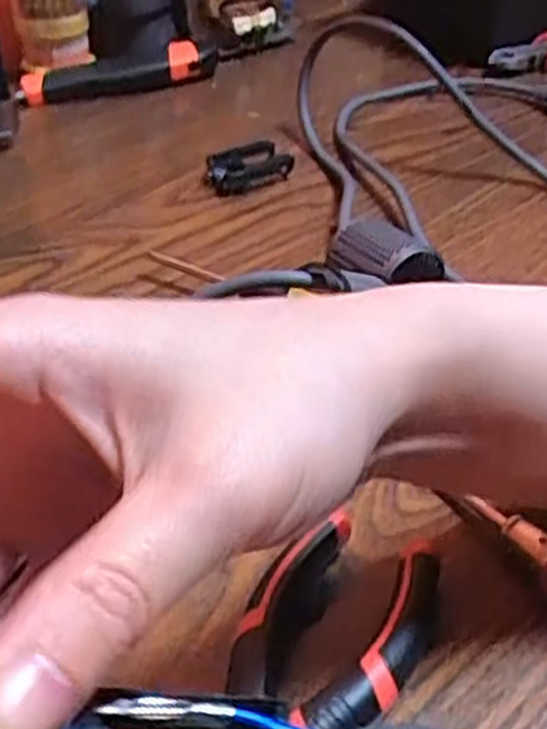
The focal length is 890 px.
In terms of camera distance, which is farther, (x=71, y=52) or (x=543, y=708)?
(x=71, y=52)

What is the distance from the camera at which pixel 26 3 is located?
606 millimetres

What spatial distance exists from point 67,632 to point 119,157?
45.4cm

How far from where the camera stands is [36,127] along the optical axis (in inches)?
22.89

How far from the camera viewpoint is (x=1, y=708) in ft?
0.409

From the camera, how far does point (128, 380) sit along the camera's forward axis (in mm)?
157

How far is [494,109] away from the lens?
0.602 m

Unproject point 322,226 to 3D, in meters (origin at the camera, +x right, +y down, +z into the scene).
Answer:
(0.027, -0.075, 0.479)

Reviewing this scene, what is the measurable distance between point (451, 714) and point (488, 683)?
0.62 inches

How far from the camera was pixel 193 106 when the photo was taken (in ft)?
1.951

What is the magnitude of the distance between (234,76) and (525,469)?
49.2 cm

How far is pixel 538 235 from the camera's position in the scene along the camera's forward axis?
1.509 feet

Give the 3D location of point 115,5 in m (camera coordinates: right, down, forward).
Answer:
(-0.109, -0.249, 0.619)

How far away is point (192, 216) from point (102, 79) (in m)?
0.170

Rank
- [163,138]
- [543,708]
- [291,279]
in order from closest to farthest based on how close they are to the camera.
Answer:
1. [543,708]
2. [291,279]
3. [163,138]

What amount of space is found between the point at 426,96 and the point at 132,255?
0.266 meters

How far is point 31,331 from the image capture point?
15.8 centimetres

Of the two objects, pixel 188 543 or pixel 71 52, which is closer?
pixel 188 543

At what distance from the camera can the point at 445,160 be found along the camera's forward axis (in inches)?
21.09

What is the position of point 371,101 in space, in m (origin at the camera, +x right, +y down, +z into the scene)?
(0.067, -0.181, 0.603)

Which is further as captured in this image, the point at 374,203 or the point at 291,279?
the point at 374,203

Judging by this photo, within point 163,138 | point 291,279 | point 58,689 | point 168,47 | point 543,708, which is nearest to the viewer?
point 58,689

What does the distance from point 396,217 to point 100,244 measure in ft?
0.526
